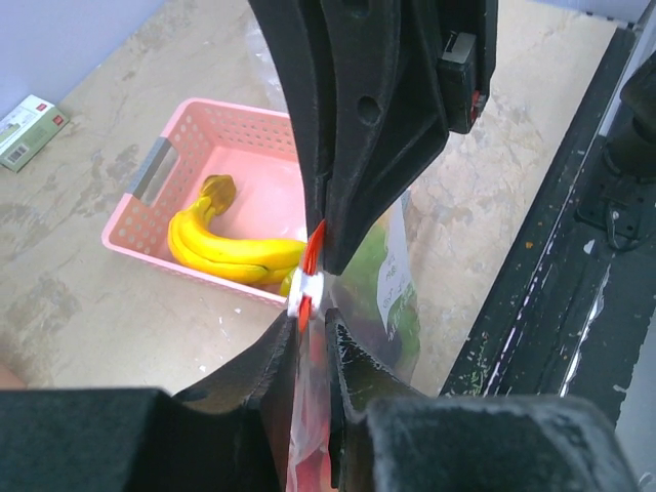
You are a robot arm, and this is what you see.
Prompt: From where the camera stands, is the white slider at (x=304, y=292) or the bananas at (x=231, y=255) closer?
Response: Looks like the white slider.

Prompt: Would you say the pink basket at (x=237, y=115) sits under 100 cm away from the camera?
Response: yes

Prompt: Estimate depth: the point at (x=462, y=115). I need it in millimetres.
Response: Maybe 152 mm.

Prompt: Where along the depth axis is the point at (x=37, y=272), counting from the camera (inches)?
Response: Looks like 19.7 in.

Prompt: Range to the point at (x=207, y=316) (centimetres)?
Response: Looks like 45.2 cm.

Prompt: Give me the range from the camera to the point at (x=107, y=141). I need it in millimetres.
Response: 583 mm or so.

